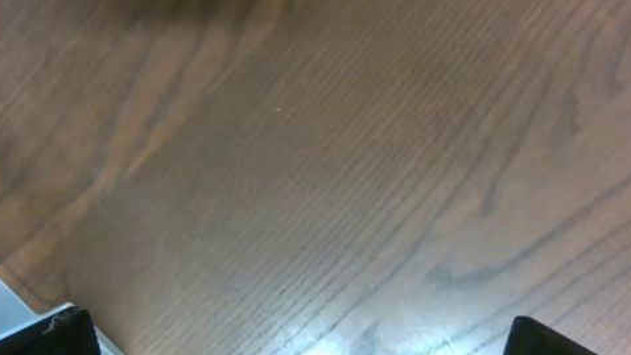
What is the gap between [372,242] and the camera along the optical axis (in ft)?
0.907

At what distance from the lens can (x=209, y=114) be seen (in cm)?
26.7

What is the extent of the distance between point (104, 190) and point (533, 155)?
10.77 inches

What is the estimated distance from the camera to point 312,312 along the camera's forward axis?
0.278 meters

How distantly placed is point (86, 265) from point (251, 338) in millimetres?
118

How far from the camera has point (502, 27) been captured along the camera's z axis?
0.888ft

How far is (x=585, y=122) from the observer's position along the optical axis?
27.6 centimetres

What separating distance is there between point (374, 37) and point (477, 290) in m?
0.175

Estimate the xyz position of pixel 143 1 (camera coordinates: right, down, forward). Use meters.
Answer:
(-0.106, -0.108, 0.261)

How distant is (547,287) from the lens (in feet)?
0.928

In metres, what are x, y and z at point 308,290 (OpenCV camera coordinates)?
(-0.005, 0.074, 0.277)

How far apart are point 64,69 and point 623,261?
1.243 ft

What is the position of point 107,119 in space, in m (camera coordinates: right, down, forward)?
(-0.131, -0.037, 0.265)

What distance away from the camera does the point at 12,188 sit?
26.5 centimetres

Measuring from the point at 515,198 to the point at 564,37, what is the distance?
0.103 meters

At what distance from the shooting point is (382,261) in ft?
0.910

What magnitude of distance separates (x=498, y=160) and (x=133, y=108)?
0.232 meters

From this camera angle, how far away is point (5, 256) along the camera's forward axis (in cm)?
26.7
